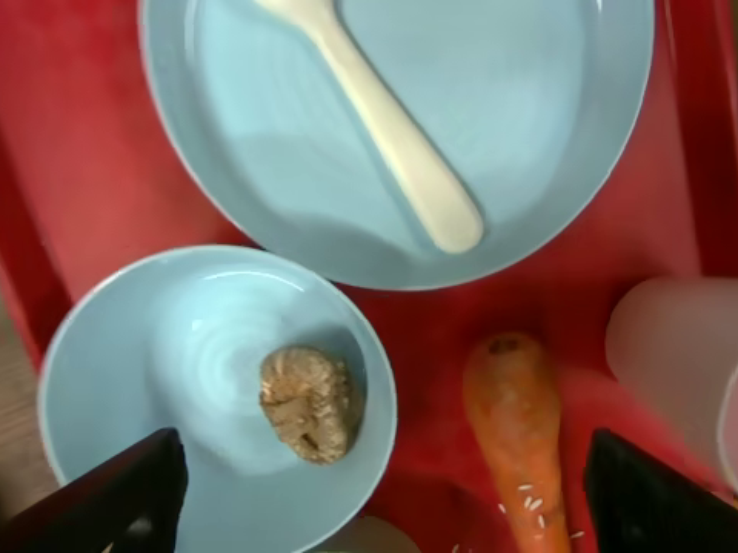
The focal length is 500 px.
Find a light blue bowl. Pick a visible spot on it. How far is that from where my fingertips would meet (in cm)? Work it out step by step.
Where the fingertips would meet: pixel (384, 454), depth ≈ 9.5 cm
Light blue bowl: pixel (165, 338), depth ≈ 20.8 cm
Ahead = object depth − fingertip depth = 20.8 − 9.5 = 11.3 cm
Right of the fingertips ≈ -9.3 cm
Down from the fingertips ≈ -0.8 cm
Total distance = √(ahead² + right² + down²) = √(11.3² + (-9.3)² + (-0.8)²) = 14.7 cm
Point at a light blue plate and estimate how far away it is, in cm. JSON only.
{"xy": [517, 74], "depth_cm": 20.0}
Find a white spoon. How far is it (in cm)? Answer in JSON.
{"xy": [435, 192], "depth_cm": 20.5}
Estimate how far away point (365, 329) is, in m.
0.176
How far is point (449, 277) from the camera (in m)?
0.198
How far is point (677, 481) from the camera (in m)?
0.070
